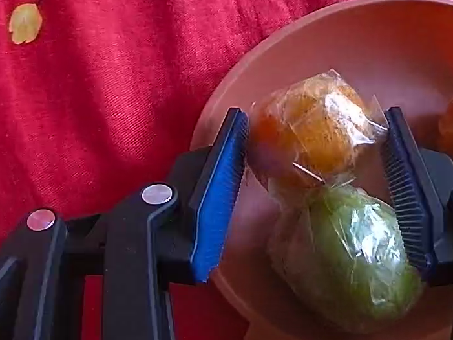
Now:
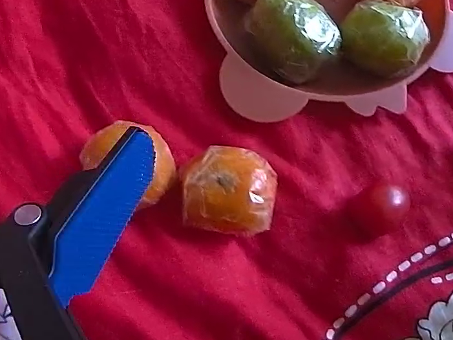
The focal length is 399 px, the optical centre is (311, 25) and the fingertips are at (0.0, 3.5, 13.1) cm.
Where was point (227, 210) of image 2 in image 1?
out of view
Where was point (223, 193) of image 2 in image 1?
out of view
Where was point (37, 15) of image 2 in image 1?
out of view
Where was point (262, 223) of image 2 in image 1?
out of view
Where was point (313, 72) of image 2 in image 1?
[386, 324]
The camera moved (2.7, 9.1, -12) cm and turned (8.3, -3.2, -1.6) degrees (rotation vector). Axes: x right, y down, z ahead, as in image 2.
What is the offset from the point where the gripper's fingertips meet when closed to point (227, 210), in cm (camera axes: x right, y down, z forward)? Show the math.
In image 1: out of view, so can't triangulate
Depth by eye: about 15.1 cm
Right of the camera: about -3.5 cm
Down from the camera: about 7.7 cm
From the fingertips = (right, down, depth) - fingertips = (-3.5, 7.7, 15.1) - (0.0, 3.5, 13.1) = (-3.5, 4.2, 2.0) cm
Would closing now pinch that exact spot? no
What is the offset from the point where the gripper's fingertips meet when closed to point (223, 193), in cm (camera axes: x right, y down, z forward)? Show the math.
In image 1: out of view, so can't triangulate
Depth by eye: about 15.4 cm
Right of the camera: about -3.7 cm
Down from the camera: about 7.0 cm
From the fingertips = (right, down, depth) - fingertips = (-3.7, 7.0, 15.4) - (0.0, 3.5, 13.1) = (-3.7, 3.5, 2.3) cm
Would closing now pinch that exact spot? no
